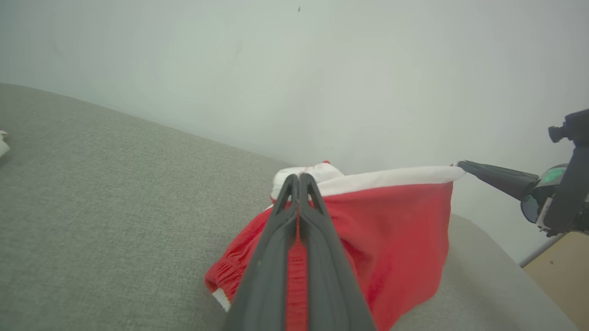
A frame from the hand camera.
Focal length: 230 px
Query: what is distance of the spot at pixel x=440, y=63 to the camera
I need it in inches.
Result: 20.3 in.
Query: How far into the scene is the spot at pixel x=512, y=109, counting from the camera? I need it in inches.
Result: 23.7 in.
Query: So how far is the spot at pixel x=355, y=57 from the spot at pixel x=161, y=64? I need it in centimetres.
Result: 40.3 cm.
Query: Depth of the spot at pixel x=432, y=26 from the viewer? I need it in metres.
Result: 0.472 m.
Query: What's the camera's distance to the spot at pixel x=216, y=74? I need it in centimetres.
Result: 46.1 cm.
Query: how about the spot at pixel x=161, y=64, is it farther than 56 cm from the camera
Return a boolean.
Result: False
